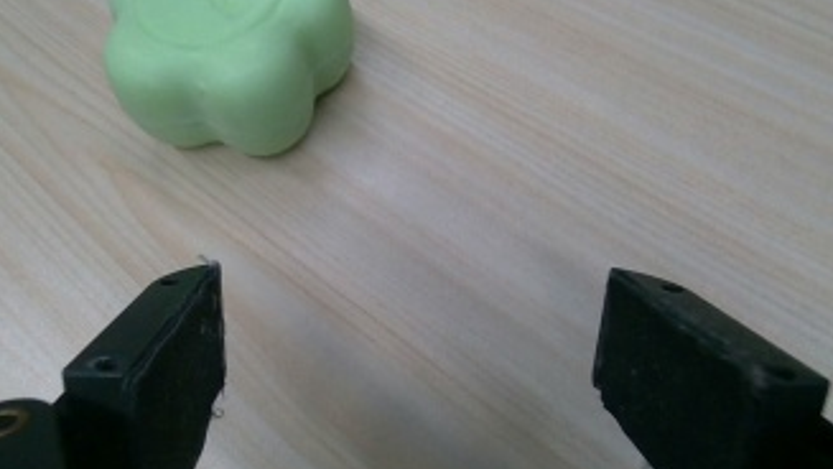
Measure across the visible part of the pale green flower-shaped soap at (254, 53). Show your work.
Actual size ≈ 6.2 cm
Opposite edges: (105, 53), (350, 53)
Size in pixels = 350 - 105 = 245 px
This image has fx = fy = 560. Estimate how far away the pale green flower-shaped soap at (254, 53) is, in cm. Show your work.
Distance = focal length × actual size / size in pixels = 560 × 6.2 / 245 = 14.2 cm
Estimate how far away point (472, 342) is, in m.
0.14
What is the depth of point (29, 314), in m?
0.15
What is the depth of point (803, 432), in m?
0.06
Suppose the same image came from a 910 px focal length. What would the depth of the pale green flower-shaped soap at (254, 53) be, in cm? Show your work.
Distance = focal length × actual size / size in pixels = 910 × 6.2 / 245 = 23.0 cm
